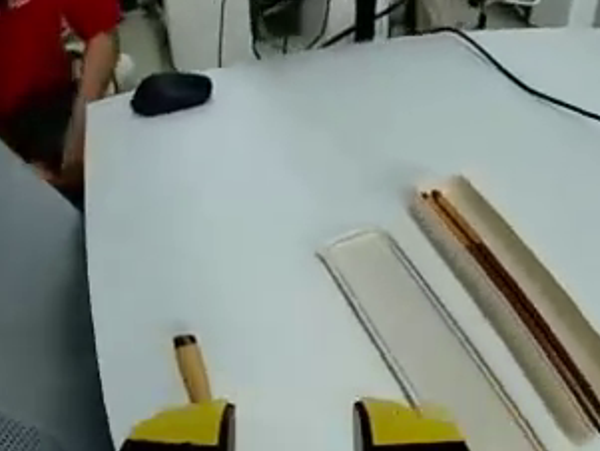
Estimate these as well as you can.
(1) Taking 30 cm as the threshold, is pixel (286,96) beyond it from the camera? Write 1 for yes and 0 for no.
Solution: 1
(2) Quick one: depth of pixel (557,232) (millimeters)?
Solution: 319 mm.
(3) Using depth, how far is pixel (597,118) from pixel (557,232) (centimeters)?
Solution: 24 cm.
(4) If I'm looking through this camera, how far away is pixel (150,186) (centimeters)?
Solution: 37 cm.
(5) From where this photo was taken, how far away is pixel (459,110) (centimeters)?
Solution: 46 cm.
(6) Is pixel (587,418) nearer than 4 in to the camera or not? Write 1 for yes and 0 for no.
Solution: 0
